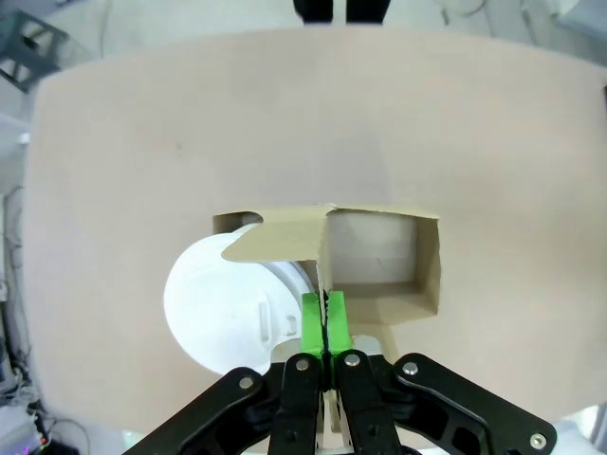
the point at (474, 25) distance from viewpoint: 121 cm
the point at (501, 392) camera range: 40 cm
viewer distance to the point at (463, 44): 41 cm
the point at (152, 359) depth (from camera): 43 cm
